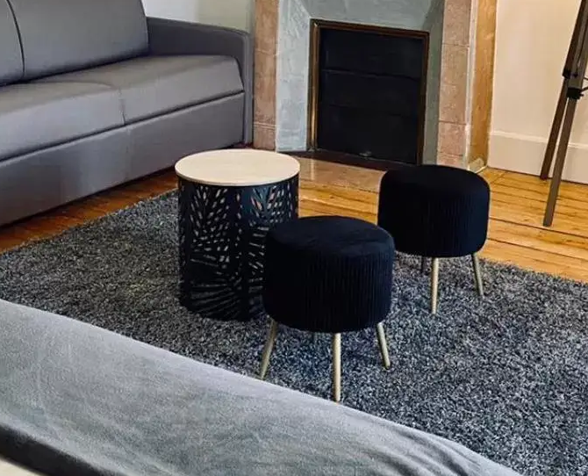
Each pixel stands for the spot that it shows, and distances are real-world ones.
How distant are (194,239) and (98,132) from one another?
124 centimetres

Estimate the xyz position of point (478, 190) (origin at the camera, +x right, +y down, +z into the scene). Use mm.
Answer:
(595, -154, 3561)

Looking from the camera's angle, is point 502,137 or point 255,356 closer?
point 255,356

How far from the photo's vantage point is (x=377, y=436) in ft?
5.91

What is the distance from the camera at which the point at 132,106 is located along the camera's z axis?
479 centimetres

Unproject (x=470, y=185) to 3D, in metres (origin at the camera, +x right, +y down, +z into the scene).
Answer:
(0.57, -0.17, 3.56)

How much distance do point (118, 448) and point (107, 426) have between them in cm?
7

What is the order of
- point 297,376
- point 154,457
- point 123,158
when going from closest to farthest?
point 154,457
point 297,376
point 123,158

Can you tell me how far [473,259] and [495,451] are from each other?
3.53 ft

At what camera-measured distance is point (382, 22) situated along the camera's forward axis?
5163mm

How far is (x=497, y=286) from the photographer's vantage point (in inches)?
152

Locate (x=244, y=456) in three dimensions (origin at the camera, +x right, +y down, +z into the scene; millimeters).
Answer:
(-72, 324, 1735)

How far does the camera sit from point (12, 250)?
13.8 feet

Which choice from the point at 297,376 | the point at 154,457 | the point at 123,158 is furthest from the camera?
the point at 123,158

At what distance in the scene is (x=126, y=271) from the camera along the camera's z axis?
13.1ft

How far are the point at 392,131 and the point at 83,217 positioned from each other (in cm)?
156

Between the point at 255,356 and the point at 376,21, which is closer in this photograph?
the point at 255,356

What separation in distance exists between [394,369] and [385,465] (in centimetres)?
158

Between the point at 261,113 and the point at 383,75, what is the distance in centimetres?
65

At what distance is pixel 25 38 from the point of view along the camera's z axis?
4.97 metres

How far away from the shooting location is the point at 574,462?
2798mm

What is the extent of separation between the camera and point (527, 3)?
4.94 m

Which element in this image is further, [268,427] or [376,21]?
[376,21]
